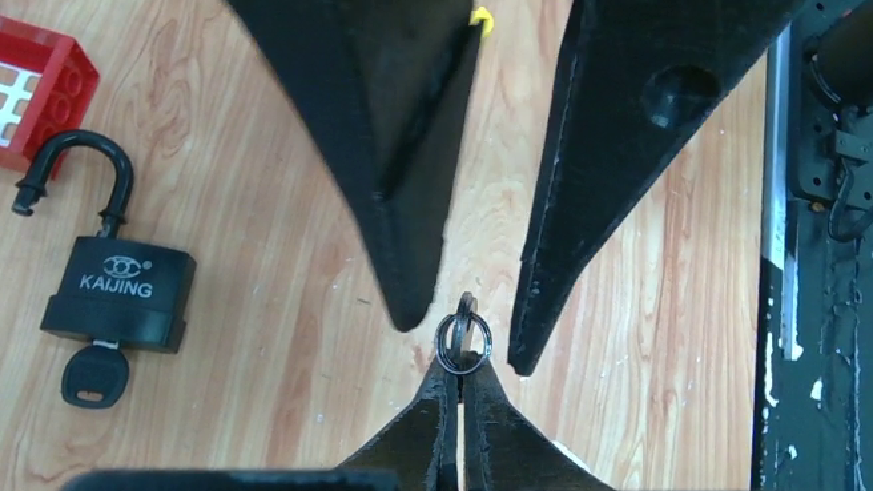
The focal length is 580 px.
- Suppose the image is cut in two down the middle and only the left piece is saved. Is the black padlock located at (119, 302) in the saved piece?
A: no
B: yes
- B
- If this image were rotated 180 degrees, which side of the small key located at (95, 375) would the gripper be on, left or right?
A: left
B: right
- A
